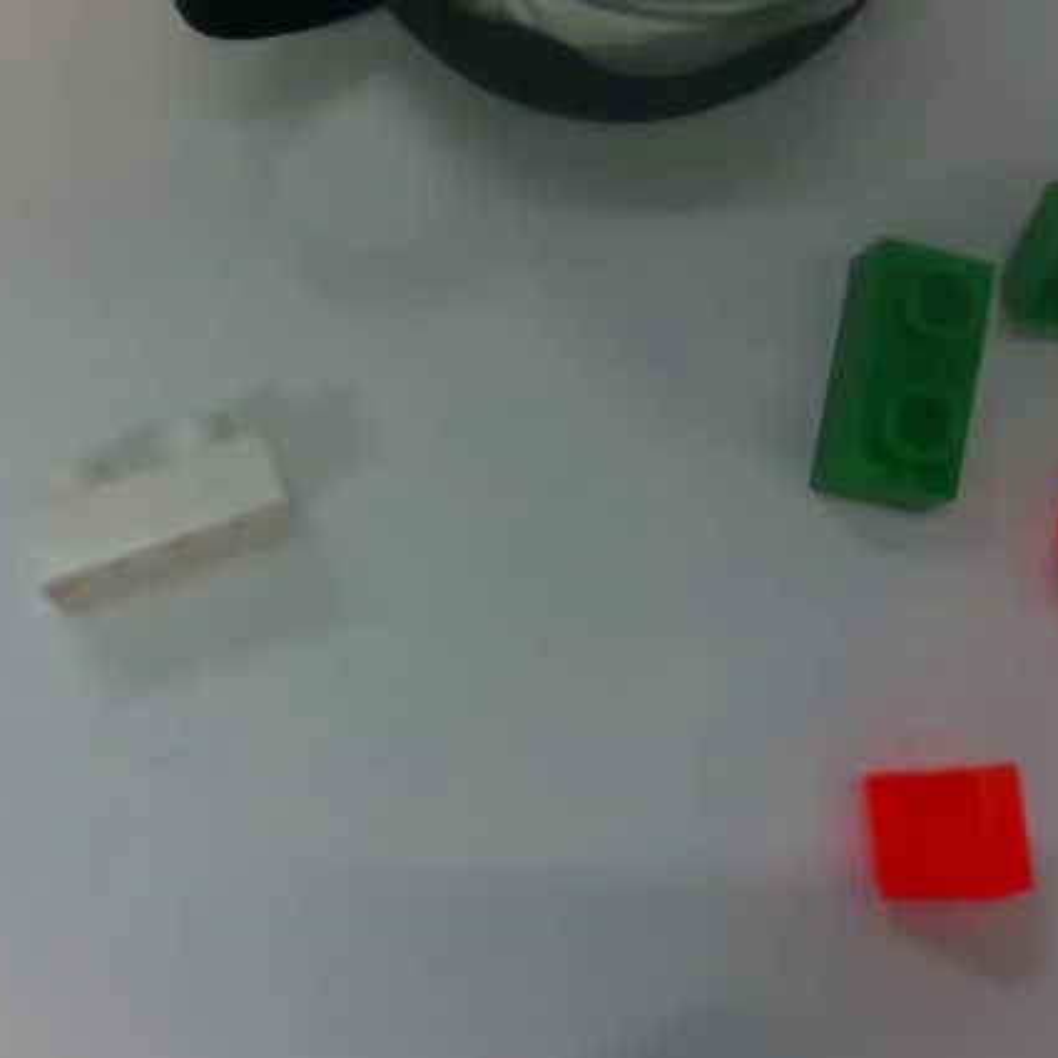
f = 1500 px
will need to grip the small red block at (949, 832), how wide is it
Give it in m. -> around 0.020 m
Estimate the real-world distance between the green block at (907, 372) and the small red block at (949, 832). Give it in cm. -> around 5.9 cm
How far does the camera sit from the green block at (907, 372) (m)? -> around 0.197 m
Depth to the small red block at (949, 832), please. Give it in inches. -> around 7.4 in
